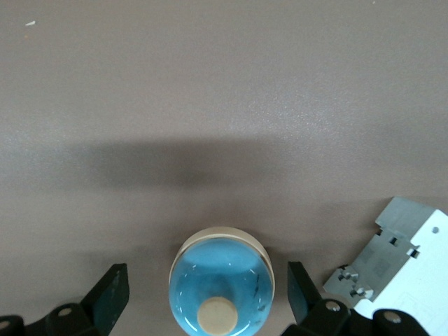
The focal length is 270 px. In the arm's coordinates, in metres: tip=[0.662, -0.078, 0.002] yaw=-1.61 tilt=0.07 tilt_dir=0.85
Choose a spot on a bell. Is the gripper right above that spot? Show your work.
Bell: pixel (222, 287)
Where the gripper would land: (207, 267)
Gap right in the image ≈ 0.010 m
Gap up in the image ≈ 0.002 m
Image right, in the arm's axes = (cos(yaw), sin(yaw)) = (cos(-1.61), sin(-1.61)) = (-0.039, -0.999)
Image up, in the arm's axes = (-sin(yaw), cos(yaw)) = (0.999, -0.039)
Move = gap right × image right + gap up × image up = 0.010 × (-0.039, -0.999) + 0.002 × (0.999, -0.039) = (0.002, -0.010) m
Target = tip + move = (0.662, -0.078) + (0.002, -0.010) = (0.664, -0.088) m
Distance to move = √(0.002² + (-0.010)²) = 0.010 m
Lined up (within 0.02 m)? 0.010 < 0.02, so yes
